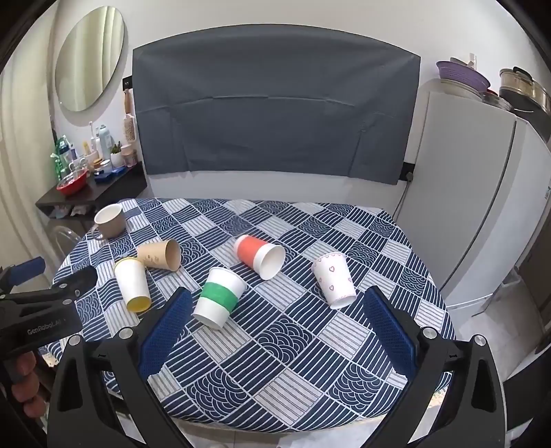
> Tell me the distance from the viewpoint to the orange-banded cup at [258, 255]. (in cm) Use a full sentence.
From the lens, the orange-banded cup at [258, 255] is about 39.1 cm away.
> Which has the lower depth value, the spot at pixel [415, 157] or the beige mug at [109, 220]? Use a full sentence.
Between the beige mug at [109, 220] and the spot at pixel [415, 157], the nearer to the camera turns out to be the beige mug at [109, 220].
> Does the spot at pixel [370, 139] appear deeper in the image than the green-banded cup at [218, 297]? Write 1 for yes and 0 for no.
1
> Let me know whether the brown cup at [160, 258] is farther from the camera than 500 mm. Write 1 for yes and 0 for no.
0
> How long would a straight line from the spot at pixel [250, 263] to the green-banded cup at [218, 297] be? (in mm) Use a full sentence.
From the spot at pixel [250, 263] to the green-banded cup at [218, 297] it is 108 mm.
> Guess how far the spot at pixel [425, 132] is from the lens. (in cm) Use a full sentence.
The camera sees the spot at pixel [425, 132] at a depth of 66.1 cm.
